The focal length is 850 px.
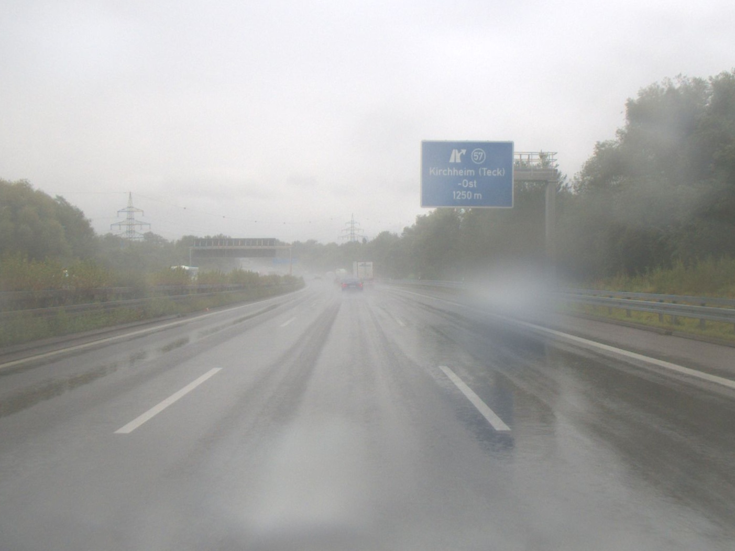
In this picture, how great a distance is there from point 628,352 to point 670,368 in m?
2.67

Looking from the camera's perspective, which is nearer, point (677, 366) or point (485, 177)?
point (677, 366)

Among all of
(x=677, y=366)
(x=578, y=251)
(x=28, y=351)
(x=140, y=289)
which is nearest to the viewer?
(x=677, y=366)

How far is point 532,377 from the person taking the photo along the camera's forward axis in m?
49.6

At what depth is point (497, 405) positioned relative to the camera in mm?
49909

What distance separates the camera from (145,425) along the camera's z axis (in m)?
8.87

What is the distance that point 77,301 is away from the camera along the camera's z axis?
938 inches

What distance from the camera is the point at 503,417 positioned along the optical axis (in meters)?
49.8

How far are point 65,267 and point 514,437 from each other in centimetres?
3325

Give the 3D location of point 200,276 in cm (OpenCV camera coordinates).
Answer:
(-859, 3, 4366)

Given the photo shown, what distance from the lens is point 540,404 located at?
4952 centimetres

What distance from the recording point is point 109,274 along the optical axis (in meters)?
25.8

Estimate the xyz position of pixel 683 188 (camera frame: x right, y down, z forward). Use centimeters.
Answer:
(1924, -504, 5127)

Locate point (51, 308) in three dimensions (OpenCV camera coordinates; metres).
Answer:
(-8.07, 0.80, 21.70)

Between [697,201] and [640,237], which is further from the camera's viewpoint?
[640,237]

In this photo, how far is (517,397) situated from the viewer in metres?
49.9

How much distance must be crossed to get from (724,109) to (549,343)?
2002 cm

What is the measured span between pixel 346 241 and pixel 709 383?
38.7 m

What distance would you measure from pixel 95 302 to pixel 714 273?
22.8m

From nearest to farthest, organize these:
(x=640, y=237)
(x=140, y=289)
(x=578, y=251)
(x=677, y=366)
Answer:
(x=677, y=366) → (x=140, y=289) → (x=578, y=251) → (x=640, y=237)

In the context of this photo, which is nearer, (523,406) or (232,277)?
(523,406)

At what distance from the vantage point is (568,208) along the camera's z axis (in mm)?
49248

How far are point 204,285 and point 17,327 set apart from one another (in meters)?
26.6
